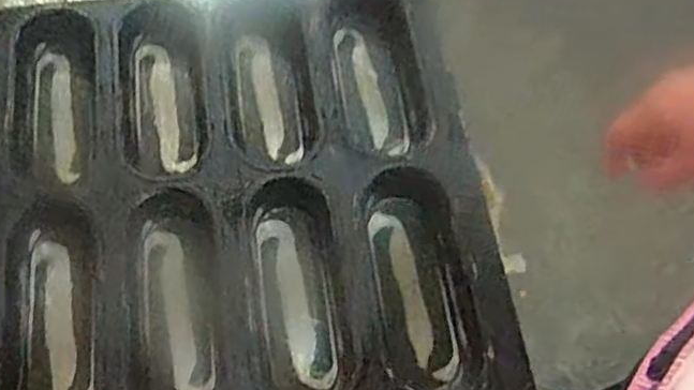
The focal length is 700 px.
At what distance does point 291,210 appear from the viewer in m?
0.582

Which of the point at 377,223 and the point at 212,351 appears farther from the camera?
the point at 377,223

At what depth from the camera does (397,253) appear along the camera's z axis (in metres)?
0.588

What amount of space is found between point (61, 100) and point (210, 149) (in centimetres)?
16.5

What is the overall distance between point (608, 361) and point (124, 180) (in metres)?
1.051

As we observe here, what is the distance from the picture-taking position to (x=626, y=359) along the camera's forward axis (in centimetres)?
132.9

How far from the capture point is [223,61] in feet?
2.071

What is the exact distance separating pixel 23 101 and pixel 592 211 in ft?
3.501

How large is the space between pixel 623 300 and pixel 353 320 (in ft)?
3.150

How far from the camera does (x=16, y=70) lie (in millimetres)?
596

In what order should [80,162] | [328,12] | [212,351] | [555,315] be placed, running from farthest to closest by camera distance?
[555,315]
[328,12]
[80,162]
[212,351]

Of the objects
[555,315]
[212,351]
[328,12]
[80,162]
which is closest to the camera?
[212,351]

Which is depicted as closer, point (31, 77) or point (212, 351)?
point (212, 351)

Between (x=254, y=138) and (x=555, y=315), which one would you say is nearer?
(x=254, y=138)

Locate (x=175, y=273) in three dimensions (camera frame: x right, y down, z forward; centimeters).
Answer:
(-14.4, 6.5, 56.2)

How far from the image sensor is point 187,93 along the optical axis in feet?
2.082

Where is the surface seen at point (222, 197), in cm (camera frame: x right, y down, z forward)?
(-10.4, 0.2, 56.4)

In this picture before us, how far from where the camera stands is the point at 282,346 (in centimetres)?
54.6

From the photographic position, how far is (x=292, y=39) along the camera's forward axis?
658 millimetres

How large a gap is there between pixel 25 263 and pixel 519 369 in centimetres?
39.4

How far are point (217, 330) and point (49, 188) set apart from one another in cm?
19.0

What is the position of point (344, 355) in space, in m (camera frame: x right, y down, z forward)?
(-0.004, 0.119, 0.519)

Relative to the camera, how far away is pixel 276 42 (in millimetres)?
656
